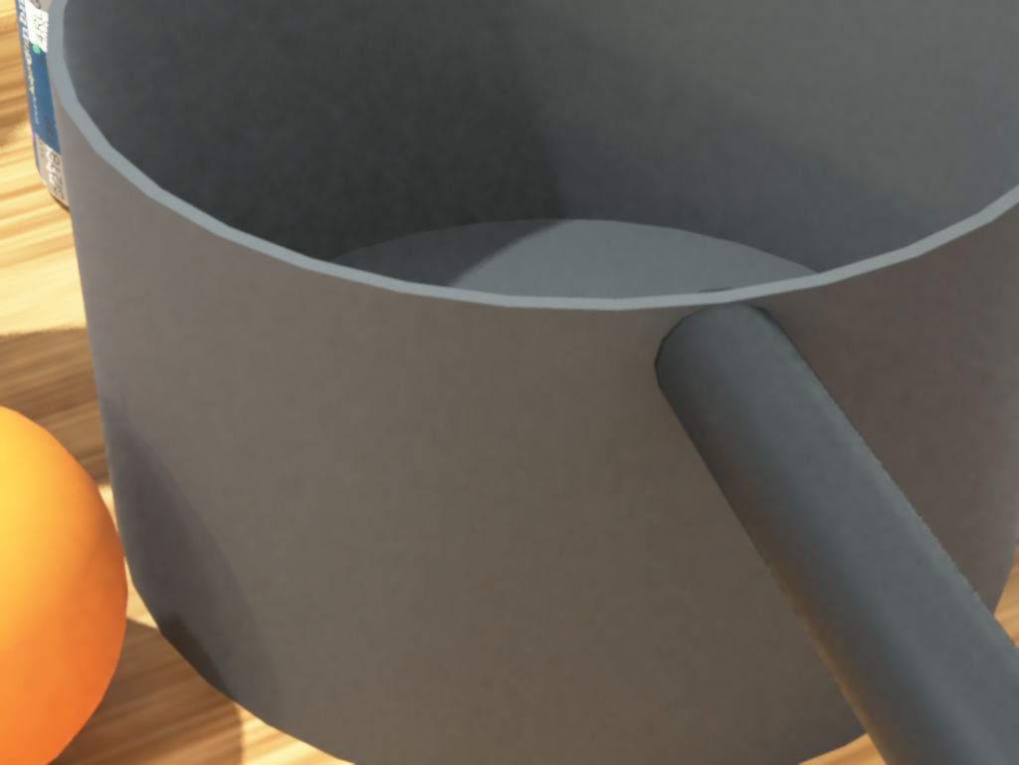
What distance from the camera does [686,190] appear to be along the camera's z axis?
610mm

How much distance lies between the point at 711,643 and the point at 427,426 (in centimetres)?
7.0

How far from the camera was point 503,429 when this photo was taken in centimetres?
41.6

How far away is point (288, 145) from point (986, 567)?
192mm

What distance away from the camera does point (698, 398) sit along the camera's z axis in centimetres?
38.6

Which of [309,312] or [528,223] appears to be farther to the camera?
[528,223]

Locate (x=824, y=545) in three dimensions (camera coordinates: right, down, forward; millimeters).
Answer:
(42, 22, 339)

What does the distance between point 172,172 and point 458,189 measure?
0.087 metres

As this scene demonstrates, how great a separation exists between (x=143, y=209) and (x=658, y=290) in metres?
0.194

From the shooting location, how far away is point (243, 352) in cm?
42.9

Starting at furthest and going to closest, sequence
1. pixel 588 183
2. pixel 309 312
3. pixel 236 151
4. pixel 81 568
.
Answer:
1. pixel 588 183
2. pixel 236 151
3. pixel 81 568
4. pixel 309 312

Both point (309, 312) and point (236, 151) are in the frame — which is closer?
point (309, 312)

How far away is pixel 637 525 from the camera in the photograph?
0.429m

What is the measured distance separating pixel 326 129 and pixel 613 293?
77 mm

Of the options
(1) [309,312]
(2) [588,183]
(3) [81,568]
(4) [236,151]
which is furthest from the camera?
(2) [588,183]

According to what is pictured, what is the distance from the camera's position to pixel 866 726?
0.320 m

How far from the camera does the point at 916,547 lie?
1.090ft

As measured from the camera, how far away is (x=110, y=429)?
1.617 ft

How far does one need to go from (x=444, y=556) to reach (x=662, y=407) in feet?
0.165

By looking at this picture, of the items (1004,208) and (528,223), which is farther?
(528,223)

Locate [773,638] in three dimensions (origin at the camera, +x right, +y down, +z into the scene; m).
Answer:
(0.047, 0.046, 0.454)

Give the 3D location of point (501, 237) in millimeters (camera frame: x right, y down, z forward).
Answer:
(-2, -35, 614)

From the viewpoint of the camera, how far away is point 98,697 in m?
0.458
